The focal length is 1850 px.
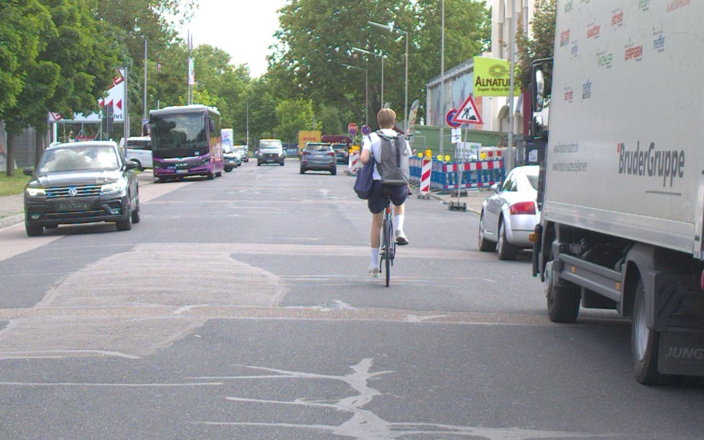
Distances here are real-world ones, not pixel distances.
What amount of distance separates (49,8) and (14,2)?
11371 mm

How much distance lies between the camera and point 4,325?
1519 centimetres

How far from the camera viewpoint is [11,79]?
52464 millimetres

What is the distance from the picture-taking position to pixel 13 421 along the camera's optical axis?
9922 mm

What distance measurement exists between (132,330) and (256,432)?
5228mm

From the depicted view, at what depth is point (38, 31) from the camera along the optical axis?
53.8 m

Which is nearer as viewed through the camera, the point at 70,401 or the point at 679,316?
the point at 70,401

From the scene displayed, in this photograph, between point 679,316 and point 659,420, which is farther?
point 679,316

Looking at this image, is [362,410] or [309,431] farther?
[362,410]

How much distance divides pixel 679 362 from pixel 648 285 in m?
1.15

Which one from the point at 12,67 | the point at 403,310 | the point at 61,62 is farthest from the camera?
the point at 61,62

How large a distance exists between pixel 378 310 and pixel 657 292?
4.88 metres

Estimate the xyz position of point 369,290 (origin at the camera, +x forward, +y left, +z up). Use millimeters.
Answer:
(18948, -177, -710)

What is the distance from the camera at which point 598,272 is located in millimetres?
14396

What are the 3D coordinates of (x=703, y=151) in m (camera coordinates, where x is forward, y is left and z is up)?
(10.11, -1.90, 0.37)

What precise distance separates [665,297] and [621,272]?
5.12 ft

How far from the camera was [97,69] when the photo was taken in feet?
244

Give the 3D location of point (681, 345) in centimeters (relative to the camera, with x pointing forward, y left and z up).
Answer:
(1153, -203, -77)

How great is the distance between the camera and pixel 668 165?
10778 mm

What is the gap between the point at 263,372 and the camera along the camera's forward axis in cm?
1216

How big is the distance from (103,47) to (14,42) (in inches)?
762

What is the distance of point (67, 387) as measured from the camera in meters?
11.3

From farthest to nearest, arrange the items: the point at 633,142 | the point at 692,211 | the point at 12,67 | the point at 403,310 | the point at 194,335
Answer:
the point at 12,67 → the point at 403,310 → the point at 194,335 → the point at 633,142 → the point at 692,211
